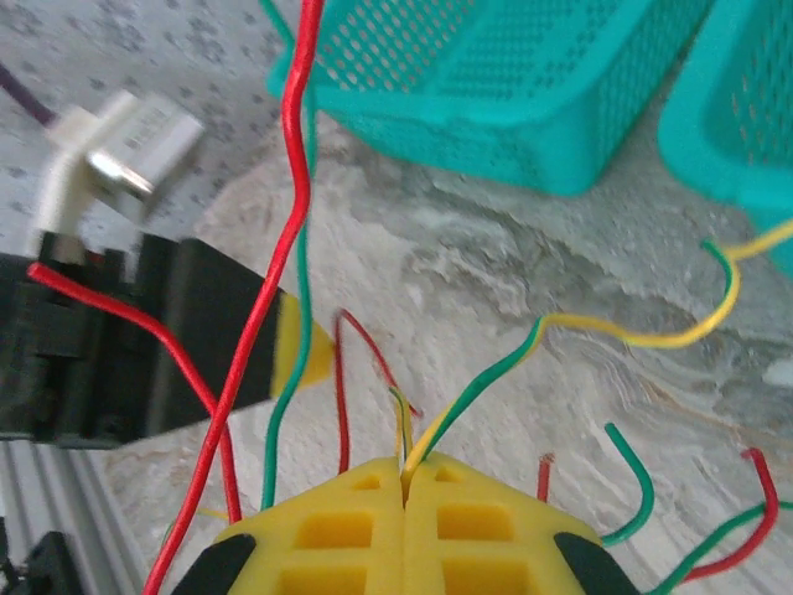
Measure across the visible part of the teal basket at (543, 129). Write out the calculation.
Actual size: about 20.1 cm
Opposite edges: (316, 97), (649, 97)
Size in the image = 649 - 316 = 333 px
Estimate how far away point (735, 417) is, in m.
0.202
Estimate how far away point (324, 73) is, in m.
0.375
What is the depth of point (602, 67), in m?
0.192
